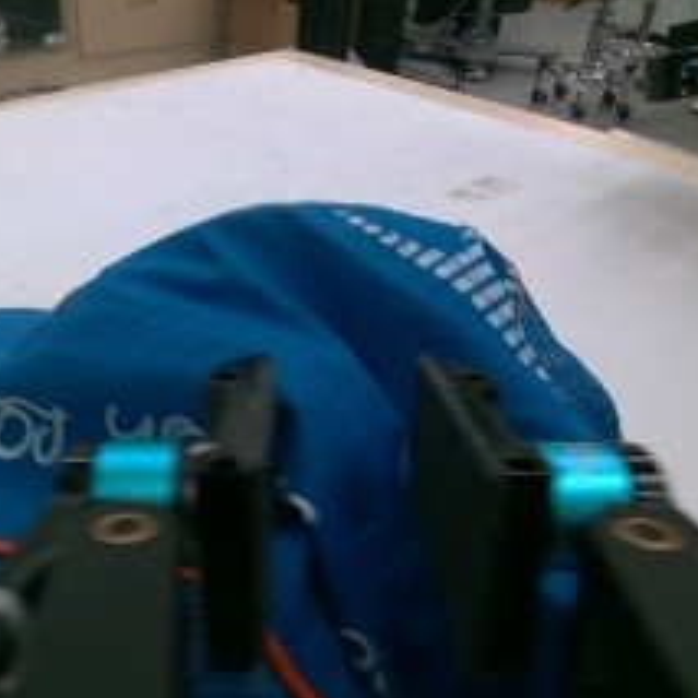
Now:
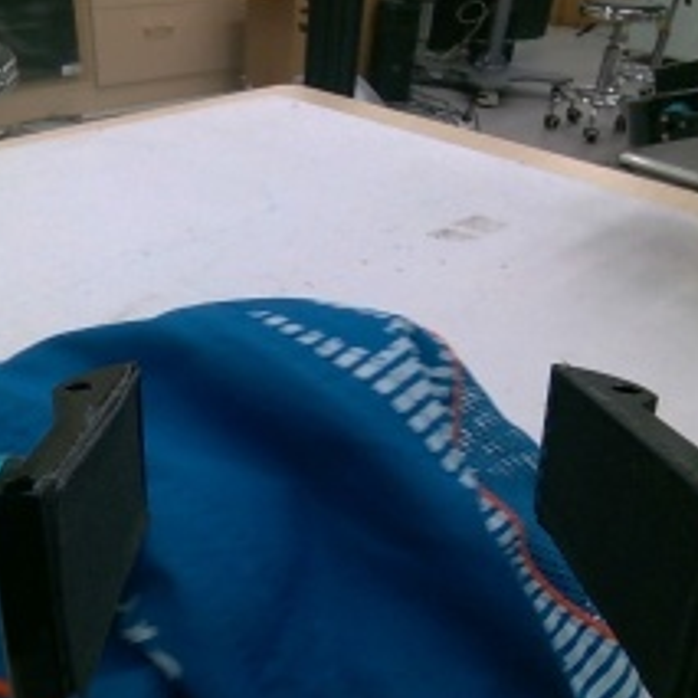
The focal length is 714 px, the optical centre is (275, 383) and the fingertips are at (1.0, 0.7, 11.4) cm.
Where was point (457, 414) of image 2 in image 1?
[521, 320]
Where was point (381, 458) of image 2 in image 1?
[467, 353]
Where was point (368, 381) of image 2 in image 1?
[450, 281]
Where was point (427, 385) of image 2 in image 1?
[499, 288]
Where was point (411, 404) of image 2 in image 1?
[487, 303]
